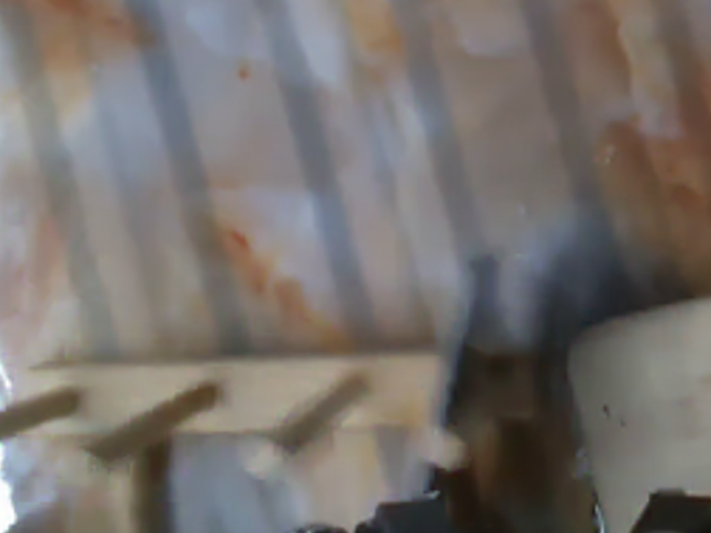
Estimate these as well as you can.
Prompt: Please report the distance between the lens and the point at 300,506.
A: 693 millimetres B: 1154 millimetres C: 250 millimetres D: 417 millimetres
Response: D

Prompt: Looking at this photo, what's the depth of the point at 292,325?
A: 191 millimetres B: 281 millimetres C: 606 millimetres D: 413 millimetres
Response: D

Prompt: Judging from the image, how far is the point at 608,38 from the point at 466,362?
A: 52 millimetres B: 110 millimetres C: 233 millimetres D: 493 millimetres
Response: B

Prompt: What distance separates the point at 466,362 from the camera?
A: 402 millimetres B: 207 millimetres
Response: A

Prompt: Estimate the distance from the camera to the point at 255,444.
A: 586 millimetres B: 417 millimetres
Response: B

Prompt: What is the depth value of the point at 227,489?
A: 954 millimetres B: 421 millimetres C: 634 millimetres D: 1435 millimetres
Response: B

